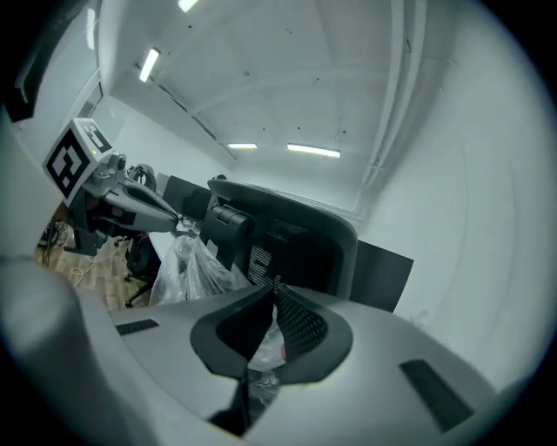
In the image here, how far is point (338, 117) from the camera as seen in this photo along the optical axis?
6.751 ft

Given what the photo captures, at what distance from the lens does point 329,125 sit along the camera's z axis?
7.794 ft

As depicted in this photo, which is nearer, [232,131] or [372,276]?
[372,276]

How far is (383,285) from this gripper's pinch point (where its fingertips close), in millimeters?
758

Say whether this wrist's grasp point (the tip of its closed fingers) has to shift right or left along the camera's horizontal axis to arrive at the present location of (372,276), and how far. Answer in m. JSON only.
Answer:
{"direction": "right", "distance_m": 0.496}

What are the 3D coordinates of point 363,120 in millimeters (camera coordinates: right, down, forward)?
(1560, -1840, 1852)

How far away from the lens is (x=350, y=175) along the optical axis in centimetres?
323.0

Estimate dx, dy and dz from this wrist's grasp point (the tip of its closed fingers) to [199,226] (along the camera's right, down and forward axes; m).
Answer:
(-0.876, 0.024, 1.237)

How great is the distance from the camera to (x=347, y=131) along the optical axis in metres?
2.276

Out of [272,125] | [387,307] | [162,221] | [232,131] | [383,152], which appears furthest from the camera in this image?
[232,131]

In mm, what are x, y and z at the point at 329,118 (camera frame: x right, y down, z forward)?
(1021, -2049, 2197)

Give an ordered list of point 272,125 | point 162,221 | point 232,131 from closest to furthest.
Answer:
point 162,221
point 272,125
point 232,131

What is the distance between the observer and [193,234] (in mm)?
1112

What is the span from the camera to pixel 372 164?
2.129m

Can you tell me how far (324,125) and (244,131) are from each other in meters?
2.567

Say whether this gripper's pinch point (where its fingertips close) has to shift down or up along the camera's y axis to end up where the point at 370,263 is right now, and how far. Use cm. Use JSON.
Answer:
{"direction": "down", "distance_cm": 17.2}

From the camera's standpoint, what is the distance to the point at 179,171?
3.636m

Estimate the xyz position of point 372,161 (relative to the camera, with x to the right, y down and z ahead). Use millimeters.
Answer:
(1733, -1089, 2046)

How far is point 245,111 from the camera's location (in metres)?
2.790

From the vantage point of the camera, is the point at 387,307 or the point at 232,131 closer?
the point at 387,307

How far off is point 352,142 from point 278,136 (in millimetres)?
2024

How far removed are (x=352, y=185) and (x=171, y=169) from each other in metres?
5.460

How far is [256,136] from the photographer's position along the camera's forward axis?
3.777 meters

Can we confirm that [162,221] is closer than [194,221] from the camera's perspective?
Yes

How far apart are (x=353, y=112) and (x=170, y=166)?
16.535ft

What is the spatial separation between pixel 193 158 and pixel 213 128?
1.336 metres

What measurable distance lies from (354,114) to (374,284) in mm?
2735
